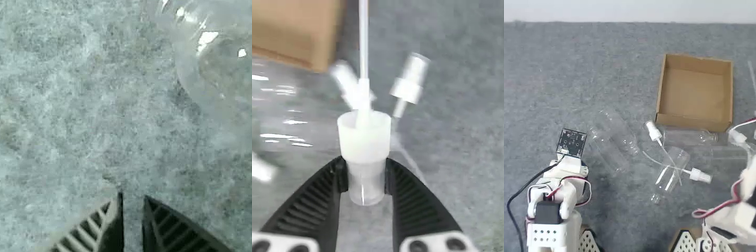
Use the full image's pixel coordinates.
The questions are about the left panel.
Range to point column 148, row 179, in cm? Depth: 14.7 centimetres.
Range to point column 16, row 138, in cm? Depth: 16.3 centimetres.
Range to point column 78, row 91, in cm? Depth: 16.3 centimetres.
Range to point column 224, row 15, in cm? Depth: 15.9 centimetres.
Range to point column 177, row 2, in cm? Depth: 16.5 centimetres.
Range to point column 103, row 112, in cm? Depth: 15.8 centimetres.
